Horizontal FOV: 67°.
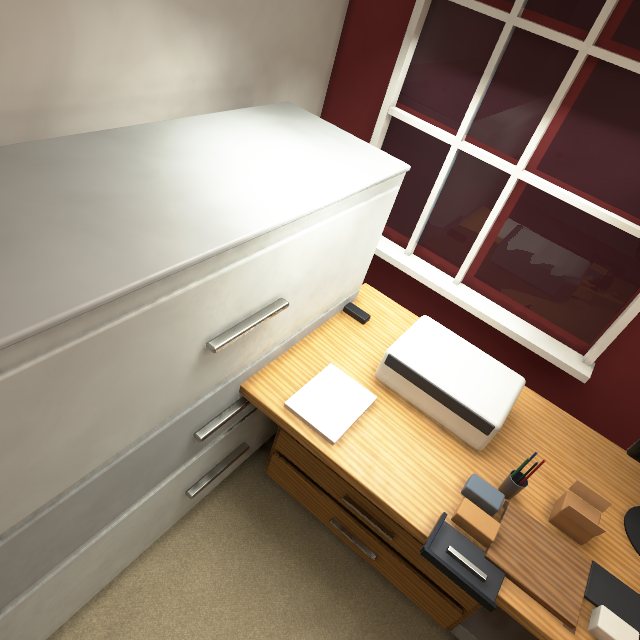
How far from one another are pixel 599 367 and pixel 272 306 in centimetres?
182.3

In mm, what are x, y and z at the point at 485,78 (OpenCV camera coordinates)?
(731, -1067, 2121)

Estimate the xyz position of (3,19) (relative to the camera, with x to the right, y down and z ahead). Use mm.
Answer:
(-865, -822, 1313)

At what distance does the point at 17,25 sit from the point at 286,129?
3.043ft

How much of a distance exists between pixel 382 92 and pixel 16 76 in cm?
171.7

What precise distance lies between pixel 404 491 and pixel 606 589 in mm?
709

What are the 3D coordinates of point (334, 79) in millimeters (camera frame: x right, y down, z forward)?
(80, -1327, 2649)

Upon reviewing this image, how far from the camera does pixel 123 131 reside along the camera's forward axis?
61.59 inches

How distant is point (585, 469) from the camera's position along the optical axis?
1.959 metres

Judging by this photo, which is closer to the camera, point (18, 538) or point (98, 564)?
point (18, 538)

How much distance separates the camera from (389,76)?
246.5cm

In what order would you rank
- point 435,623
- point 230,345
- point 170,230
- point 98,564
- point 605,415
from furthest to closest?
1. point 605,415
2. point 435,623
3. point 98,564
4. point 230,345
5. point 170,230

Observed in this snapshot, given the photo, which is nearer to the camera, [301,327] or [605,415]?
[301,327]

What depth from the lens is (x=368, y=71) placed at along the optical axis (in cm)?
251.9

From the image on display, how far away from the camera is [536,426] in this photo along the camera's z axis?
2073 millimetres

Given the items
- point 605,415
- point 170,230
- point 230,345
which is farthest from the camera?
point 605,415

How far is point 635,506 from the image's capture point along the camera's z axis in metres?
1.867

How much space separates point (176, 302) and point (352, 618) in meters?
1.658

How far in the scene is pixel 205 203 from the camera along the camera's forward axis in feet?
4.477

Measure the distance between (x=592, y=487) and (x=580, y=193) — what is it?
1.274m

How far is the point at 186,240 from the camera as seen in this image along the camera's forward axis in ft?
3.975

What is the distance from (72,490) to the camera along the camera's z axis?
4.340ft

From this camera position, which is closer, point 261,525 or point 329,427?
point 329,427
